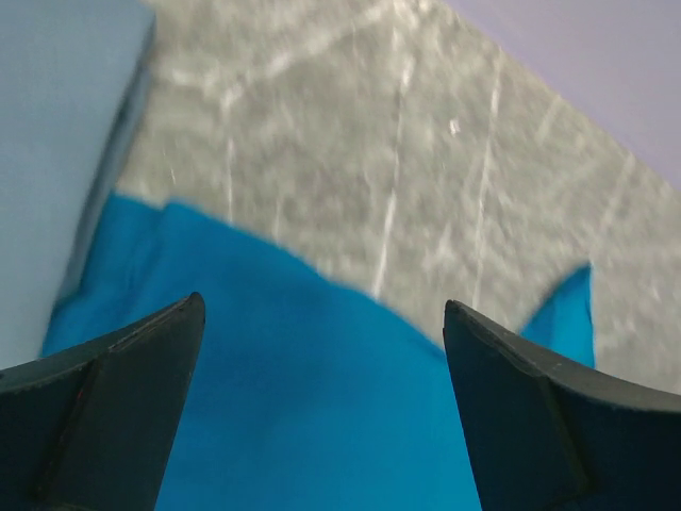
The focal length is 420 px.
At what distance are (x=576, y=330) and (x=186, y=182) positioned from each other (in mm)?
421

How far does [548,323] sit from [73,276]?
1.361 ft

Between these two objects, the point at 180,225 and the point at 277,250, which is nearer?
the point at 180,225

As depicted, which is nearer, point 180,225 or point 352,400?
point 180,225

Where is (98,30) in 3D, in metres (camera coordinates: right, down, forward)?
(-0.110, -0.104, 0.188)

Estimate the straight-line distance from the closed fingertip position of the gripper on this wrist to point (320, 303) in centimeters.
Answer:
15.4

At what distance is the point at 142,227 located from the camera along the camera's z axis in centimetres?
24.2

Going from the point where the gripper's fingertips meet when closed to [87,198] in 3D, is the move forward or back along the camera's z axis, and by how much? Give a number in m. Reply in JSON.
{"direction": "forward", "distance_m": 0.043}

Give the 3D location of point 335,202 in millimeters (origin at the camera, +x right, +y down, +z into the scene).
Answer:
(-2, -40, 305)

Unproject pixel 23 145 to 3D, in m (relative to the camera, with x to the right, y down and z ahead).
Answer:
(-0.135, -0.048, 0.176)

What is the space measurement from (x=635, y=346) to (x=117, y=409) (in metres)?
0.608

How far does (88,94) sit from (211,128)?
8.1 centimetres

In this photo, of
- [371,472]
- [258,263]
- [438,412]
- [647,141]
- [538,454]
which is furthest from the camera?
[647,141]

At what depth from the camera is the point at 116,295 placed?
0.762 ft

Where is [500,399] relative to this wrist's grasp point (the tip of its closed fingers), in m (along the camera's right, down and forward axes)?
(0.044, 0.015, -0.053)

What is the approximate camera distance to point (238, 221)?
0.891 feet

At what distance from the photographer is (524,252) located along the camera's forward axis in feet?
1.335

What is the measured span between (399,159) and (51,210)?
23.6 cm

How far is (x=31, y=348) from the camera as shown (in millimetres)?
186

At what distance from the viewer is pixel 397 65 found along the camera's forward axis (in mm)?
323

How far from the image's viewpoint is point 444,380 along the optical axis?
1.187 feet

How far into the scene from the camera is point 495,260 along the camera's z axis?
0.388 m

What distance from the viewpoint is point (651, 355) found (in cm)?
54.1

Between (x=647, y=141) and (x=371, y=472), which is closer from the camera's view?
(x=371, y=472)

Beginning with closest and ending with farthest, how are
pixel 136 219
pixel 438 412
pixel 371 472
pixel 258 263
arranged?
pixel 136 219
pixel 258 263
pixel 371 472
pixel 438 412

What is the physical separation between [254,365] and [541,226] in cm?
31.2

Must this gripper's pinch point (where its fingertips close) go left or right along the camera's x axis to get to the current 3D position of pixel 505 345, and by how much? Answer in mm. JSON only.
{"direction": "right", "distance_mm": 46}
